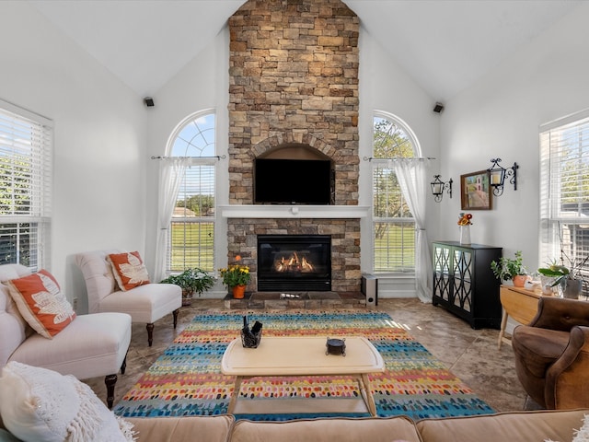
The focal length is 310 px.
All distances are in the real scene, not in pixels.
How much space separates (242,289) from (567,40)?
4492 mm

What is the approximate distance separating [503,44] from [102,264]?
5012 mm

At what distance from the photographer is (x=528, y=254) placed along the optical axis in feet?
10.8

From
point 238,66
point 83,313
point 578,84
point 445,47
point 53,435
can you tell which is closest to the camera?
point 53,435

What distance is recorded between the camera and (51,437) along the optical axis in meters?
0.84

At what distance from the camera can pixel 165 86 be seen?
4875 mm

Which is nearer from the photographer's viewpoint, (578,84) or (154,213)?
(578,84)

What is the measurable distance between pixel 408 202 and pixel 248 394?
3.78m

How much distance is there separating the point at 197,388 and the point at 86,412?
1526 mm

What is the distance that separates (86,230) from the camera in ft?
11.2

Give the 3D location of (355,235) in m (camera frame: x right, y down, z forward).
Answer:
(0.95, 0.22, 4.84)

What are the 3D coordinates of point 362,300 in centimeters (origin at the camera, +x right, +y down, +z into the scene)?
(96, 113, 441)

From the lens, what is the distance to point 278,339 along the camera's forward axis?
2.33m

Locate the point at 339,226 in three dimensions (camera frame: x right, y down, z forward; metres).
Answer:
(0.69, 0.09, 4.83)

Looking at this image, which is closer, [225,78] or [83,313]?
[83,313]

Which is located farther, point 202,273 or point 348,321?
point 202,273

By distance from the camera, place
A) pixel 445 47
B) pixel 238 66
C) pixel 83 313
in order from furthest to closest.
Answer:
pixel 238 66 > pixel 445 47 > pixel 83 313

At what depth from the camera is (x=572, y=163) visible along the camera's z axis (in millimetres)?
2887

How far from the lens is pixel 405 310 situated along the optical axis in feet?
14.1

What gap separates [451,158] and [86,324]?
4.96m

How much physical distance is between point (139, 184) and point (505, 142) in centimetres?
494

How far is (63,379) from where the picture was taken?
1010 millimetres

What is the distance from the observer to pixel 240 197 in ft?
15.7
